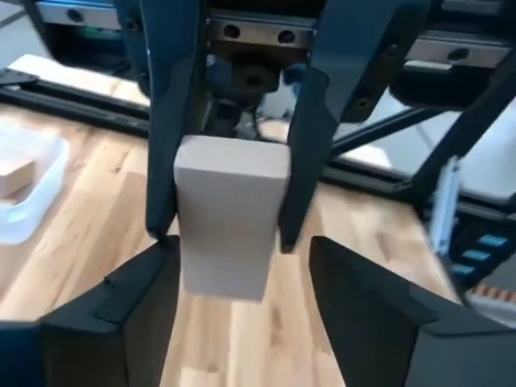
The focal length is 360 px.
Where does the tan block at (7,174) sit, left or right, with respect to the gripper?
=> Left.
How far past the fingertips, in the pointing direction, is the tan block at (7,174)? [centimeters]
=> 28.1 centimetres.
